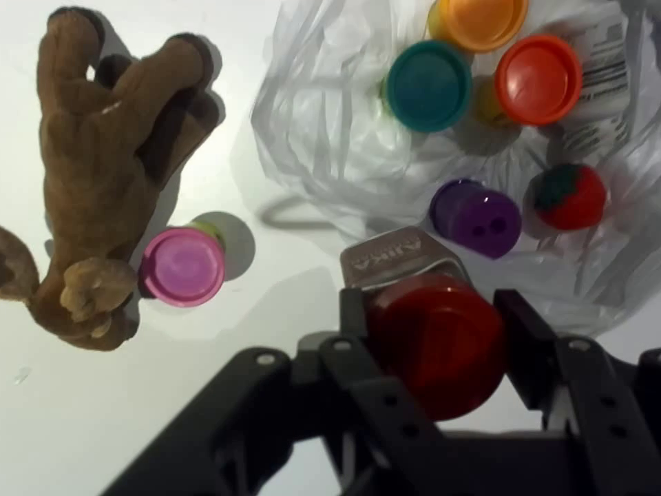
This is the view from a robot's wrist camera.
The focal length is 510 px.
The spot at pixel (250, 177) sits 35.9 cm from the camera.
When the spot at pixel (241, 85) and the spot at pixel (431, 410) are compared by distance to the camera, the closer is the spot at pixel (431, 410).
Measured in 3D, the distance from the spot at pixel (219, 467) to the spot at pixel (607, 162) is 35.0 cm.
Comparing how far the spot at pixel (219, 467) and the spot at pixel (607, 162) are from the camera, the farther is the spot at pixel (607, 162).
